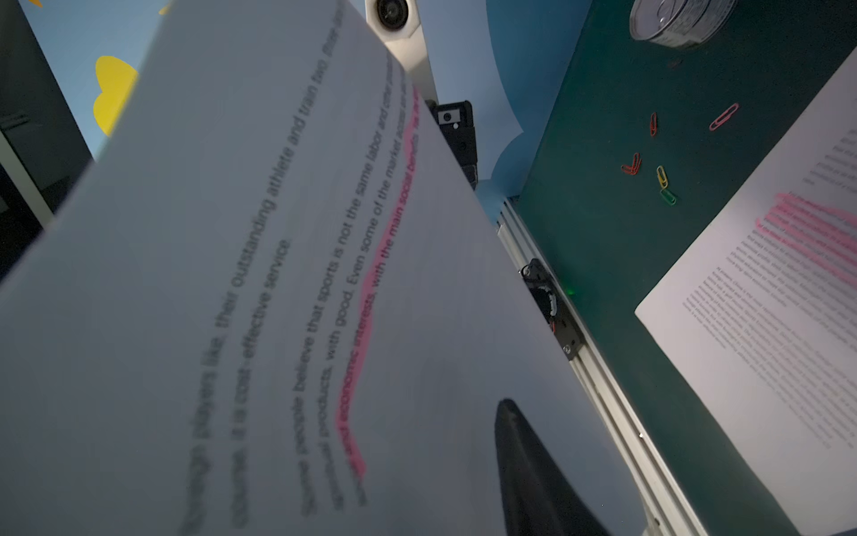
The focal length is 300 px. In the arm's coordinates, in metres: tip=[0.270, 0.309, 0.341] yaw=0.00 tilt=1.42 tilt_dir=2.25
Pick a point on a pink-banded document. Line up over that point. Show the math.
Pink-banded document: pixel (765, 301)
Spot straight below the gripper: right of the image
Gap right in the image: about -0.082 m
Gap up in the image: about 0.081 m
Image right, in the arm's axes = (cos(yaw), sin(yaw)) = (cos(0.00), sin(0.00)) = (1.000, 0.000)
Image up, in the arm's axes = (-sin(yaw), cos(yaw)) = (0.000, 1.000)
Move = gap right * image right + gap up * image up = -0.082 * (1.000, 0.000) + 0.081 * (0.000, 1.000) = (-0.082, 0.081) m
Goal = tip + move = (0.270, 0.309) + (-0.082, 0.081) = (0.188, 0.390) m
Distance to move = sqrt((-0.082)^2 + 0.081^2) = 0.115 m
Lined up already (within 0.02 m)? 0.115 >= 0.02, so no
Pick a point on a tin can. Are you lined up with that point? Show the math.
Tin can: pixel (682, 21)
Spot straight below the gripper: right of the image
Gap right in the image: about -0.024 m
Gap up in the image: about 0.345 m
Image right, in the arm's axes = (cos(yaw), sin(yaw)) = (cos(0.00), sin(0.00)) = (1.000, 0.000)
Image up, in the arm's axes = (-sin(yaw), cos(yaw)) = (0.000, 1.000)
Move = gap right * image right + gap up * image up = -0.024 * (1.000, 0.000) + 0.345 * (0.000, 1.000) = (-0.024, 0.345) m
Goal = tip + move = (0.270, 0.309) + (-0.024, 0.345) = (0.246, 0.654) m
Distance to move = sqrt((-0.024)^2 + 0.345^2) = 0.346 m
Lined up (within 0.02 m)? 0.346 >= 0.02, so no
